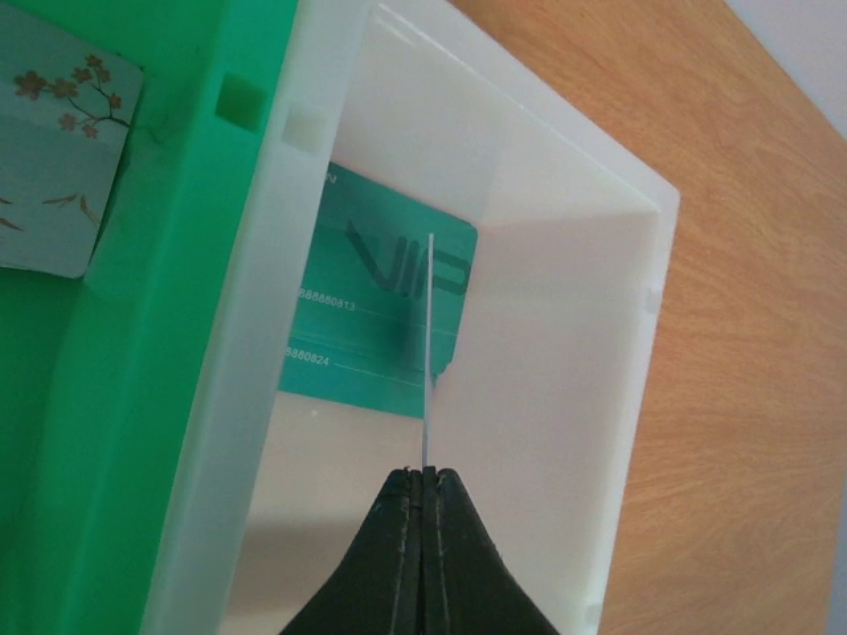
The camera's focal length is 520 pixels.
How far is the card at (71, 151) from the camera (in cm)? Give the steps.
Physical size: about 5.5 cm
Endpoints: (71, 36), (71, 277)
Size in the image = 277 - 36 = 241 px
Distance from the camera = focal length * physical size / size in the image = 520 * 5.5 / 241 = 11.9 cm
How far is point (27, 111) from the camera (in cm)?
11.3
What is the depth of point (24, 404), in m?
0.122
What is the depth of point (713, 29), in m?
0.317
